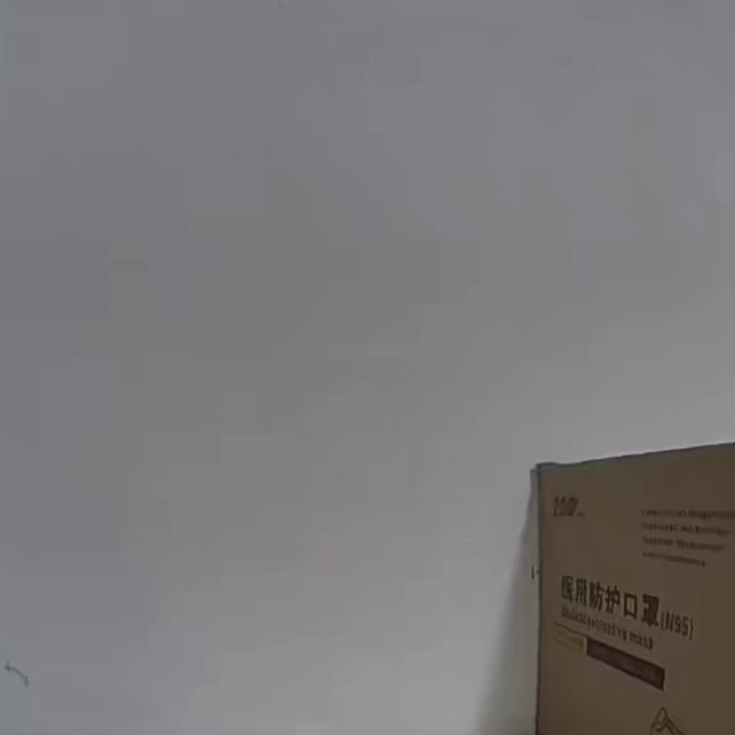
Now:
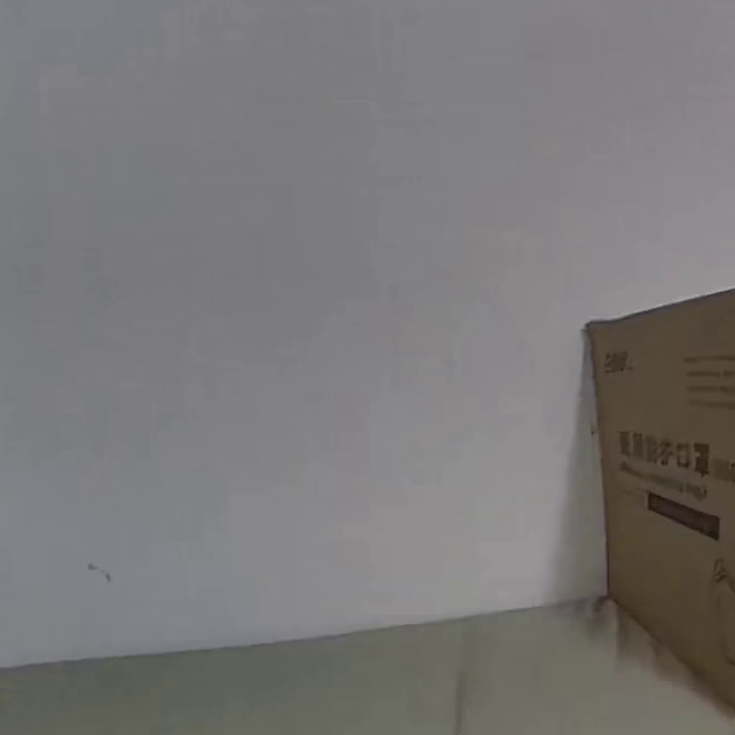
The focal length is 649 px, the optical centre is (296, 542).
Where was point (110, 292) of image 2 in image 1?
[62, 382]
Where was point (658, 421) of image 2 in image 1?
[606, 569]
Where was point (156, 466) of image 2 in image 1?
[87, 570]
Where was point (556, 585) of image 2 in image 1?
[485, 723]
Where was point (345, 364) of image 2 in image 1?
[293, 487]
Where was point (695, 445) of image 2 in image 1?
[644, 596]
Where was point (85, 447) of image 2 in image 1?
[15, 540]
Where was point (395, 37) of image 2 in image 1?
[381, 162]
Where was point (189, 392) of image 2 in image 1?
[131, 497]
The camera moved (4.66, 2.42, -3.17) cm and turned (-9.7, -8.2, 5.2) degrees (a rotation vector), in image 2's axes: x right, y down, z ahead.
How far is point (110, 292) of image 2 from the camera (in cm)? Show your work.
Match in image 1: (62, 382)
Lens distortion: too large to triangulate
Estimated depth ≈ 105.5 cm
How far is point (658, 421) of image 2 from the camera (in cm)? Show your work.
Match in image 1: (606, 569)
Lens distortion: too large to triangulate
Estimated depth ≈ 82.4 cm
